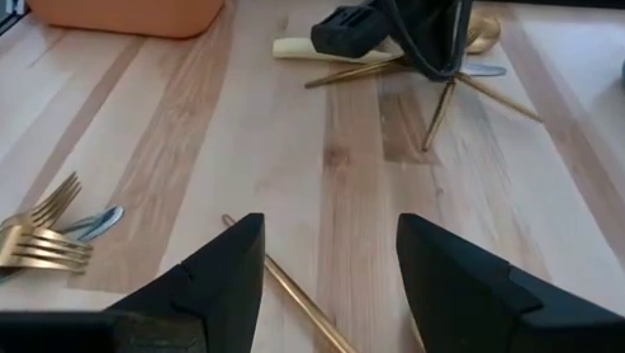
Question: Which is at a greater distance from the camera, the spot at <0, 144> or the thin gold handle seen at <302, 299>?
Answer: The spot at <0, 144>.

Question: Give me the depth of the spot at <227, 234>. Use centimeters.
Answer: 9.0cm.

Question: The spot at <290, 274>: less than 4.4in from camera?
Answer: Nope.

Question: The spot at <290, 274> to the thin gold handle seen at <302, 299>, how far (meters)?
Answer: 0.017m.

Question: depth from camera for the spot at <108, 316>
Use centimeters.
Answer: 3.6cm.

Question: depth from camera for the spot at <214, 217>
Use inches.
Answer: 9.9in.

